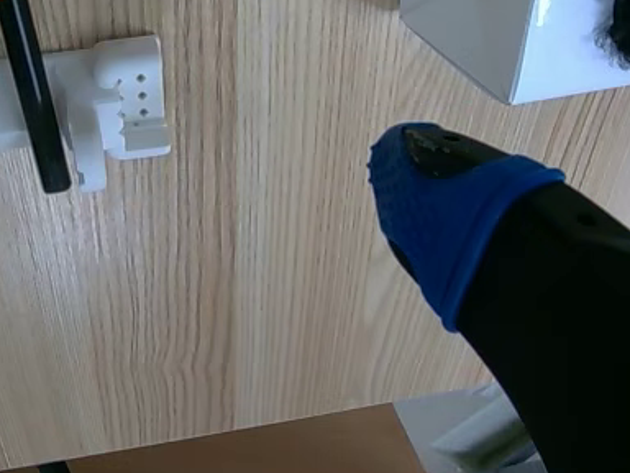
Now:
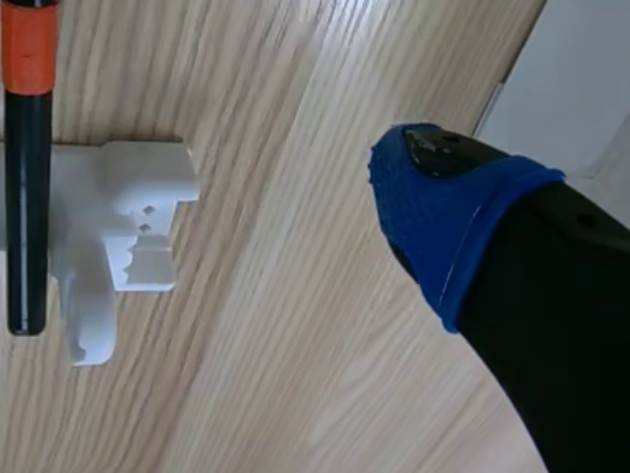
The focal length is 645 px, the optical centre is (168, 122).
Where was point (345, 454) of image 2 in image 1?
[406, 330]
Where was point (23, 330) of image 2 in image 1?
[50, 186]
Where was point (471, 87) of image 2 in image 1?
out of view
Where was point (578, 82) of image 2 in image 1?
out of view
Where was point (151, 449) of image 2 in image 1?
[219, 334]
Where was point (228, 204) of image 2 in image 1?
[209, 85]
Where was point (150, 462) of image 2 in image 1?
[221, 348]
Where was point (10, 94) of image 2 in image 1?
out of view
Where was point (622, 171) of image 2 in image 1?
out of view
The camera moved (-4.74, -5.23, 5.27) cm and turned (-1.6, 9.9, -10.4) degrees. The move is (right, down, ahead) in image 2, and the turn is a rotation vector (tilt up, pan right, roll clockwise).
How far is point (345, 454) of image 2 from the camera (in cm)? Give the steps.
Same point in image 1: (406, 330)
Lens distortion: small
With the camera's turn undone = (406, 330) rotated by (1.6, -9.9, 10.4) degrees = (248, 330)
Parallax in y = 330 - 454 = -124 px
Pixels from centre = 330 - 122 = 208 px
Depth = (focal length * move down - pixels from centre * move ahead) / parallax = (645 * (-5.23) - 208 * 5.27) / (-124) = (-3373.35 - 1096.16) / (-124) = -4469.51 / (-124) = 36.0 cm
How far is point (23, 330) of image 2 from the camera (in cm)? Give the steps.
Same point in image 1: (50, 186)
Lens distortion: small
With the camera's turn undone = (50, 186) rotated by (1.6, -9.9, 10.4) degrees = (-78, 137)
Parallax in y = 137 - 330 = -193 px
Pixels from centre = 137 - 122 = 15 px
Depth = (focal length * move down - pixels from centre * move ahead) / parallax = (645 * (-5.23) - 15 * 5.27) / (-193) = (-3373.35 - 79.05) / (-193) = -3452.4 / (-193) = 17.9 cm
